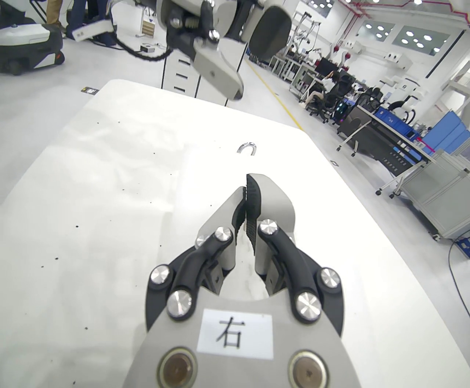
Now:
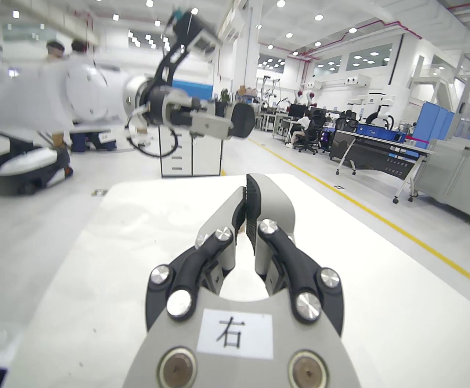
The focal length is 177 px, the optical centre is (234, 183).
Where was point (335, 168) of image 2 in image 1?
[337, 143]
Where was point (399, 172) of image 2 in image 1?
[395, 168]
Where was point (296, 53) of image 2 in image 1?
[348, 1]
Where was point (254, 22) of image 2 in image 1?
out of view
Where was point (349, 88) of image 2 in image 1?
[386, 64]
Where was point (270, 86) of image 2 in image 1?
[306, 28]
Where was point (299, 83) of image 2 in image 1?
[339, 38]
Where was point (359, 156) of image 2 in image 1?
[365, 140]
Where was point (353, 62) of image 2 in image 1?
[402, 37]
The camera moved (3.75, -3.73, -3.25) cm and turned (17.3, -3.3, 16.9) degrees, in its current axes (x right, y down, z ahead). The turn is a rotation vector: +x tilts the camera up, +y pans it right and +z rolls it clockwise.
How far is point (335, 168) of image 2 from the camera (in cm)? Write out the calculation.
In image 1: (337, 143)
Lens distortion: small
Without the rotation = (337, 143) rotated by (-17.3, 3.3, -16.9) degrees = (337, 167)
Disparity in x = 337 - 335 = 2 px, too small to triangulate
Depth by eye ~ 325.0 cm
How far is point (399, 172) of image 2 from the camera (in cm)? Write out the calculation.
In image 1: (395, 168)
Lens distortion: too large to triangulate
Depth by eye ~ 214.7 cm
